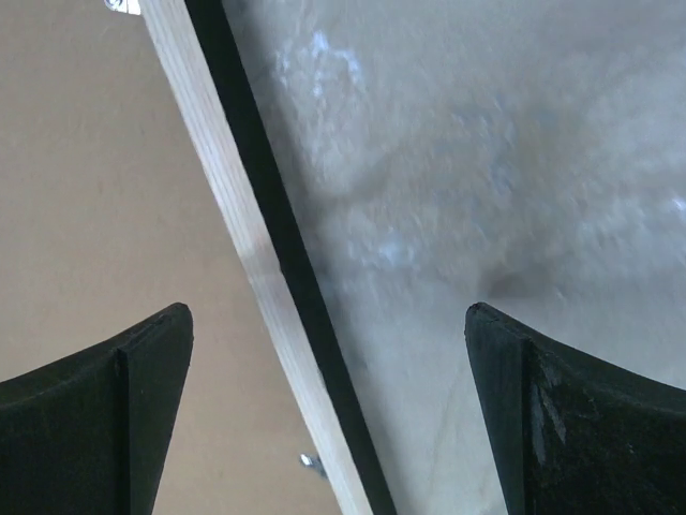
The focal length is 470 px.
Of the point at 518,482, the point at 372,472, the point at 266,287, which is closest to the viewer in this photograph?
the point at 518,482

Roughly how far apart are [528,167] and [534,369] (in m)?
0.06

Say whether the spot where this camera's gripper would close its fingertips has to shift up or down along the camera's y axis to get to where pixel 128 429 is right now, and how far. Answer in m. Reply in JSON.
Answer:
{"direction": "down", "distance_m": 0.020}

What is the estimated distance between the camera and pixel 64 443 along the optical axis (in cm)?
7.7

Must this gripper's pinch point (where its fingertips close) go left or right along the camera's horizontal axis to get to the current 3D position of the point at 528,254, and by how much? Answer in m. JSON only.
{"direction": "right", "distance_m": 0.063}

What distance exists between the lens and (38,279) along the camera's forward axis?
0.708ft

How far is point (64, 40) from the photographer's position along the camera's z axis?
160 mm

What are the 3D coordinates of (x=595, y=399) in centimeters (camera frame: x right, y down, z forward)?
(4.2, 2.4, 7.7)

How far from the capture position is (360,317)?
0.17 metres

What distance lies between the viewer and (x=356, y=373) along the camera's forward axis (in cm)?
18.6

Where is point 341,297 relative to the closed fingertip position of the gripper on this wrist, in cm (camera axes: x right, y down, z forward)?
(0.4, -0.3, 2.4)

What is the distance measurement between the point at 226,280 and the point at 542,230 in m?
0.12

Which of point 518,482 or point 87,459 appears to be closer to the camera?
point 87,459

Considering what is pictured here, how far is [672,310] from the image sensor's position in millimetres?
141

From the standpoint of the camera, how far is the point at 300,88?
0.14 metres

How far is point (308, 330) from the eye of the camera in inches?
6.69

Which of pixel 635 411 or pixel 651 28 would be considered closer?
pixel 635 411

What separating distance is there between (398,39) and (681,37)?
0.07 metres

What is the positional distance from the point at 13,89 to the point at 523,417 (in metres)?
0.21

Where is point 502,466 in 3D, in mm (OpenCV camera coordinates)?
(41, 54, 120)

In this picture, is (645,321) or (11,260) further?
(11,260)

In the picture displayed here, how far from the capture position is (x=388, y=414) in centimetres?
19.0

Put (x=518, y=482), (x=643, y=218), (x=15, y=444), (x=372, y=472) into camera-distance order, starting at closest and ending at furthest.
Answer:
(x=15, y=444) → (x=518, y=482) → (x=643, y=218) → (x=372, y=472)

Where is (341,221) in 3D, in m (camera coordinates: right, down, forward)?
(-0.001, -0.012, 0.160)

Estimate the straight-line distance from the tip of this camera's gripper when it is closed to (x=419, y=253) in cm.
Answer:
3.6

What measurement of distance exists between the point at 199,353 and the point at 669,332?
0.18 m

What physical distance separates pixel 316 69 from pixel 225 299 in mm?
97
